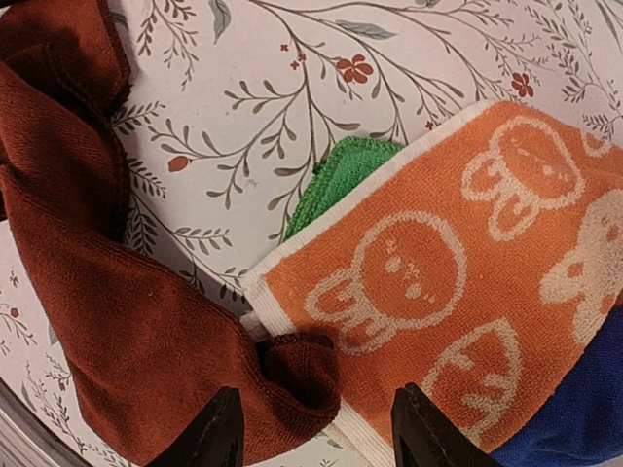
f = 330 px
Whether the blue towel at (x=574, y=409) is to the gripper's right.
Yep.
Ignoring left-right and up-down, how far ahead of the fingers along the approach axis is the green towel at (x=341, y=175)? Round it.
0.07 m.
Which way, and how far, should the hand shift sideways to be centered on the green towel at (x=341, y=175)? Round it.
Right: 0.01 m.
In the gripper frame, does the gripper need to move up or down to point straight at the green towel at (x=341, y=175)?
Up.
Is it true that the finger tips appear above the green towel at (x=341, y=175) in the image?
Nope.
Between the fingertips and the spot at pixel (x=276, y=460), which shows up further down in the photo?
The spot at pixel (x=276, y=460).
